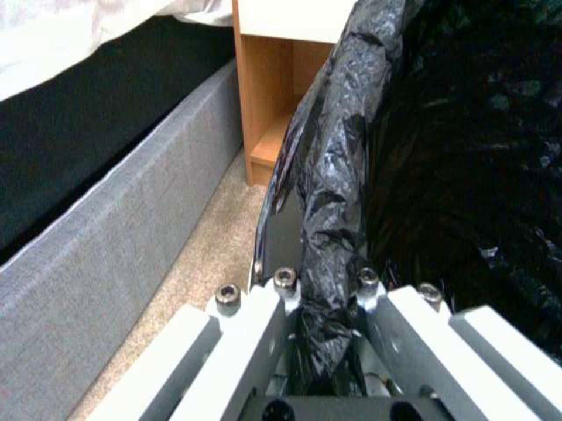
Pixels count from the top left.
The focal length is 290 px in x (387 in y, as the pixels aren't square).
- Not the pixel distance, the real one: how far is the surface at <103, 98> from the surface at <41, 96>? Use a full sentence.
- The estimated distance from the surface at <41, 96> to the surface at <103, 98> is 8.9 cm.
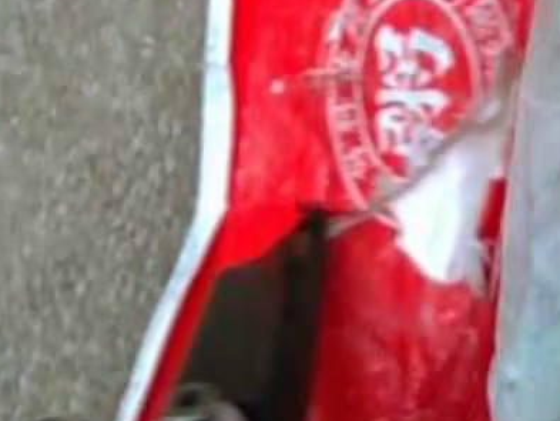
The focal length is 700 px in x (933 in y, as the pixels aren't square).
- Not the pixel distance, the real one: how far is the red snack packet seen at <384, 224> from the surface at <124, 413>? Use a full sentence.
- The estimated distance from the surface at <124, 413> to the red snack packet seen at <384, 224> is 6.0 cm.
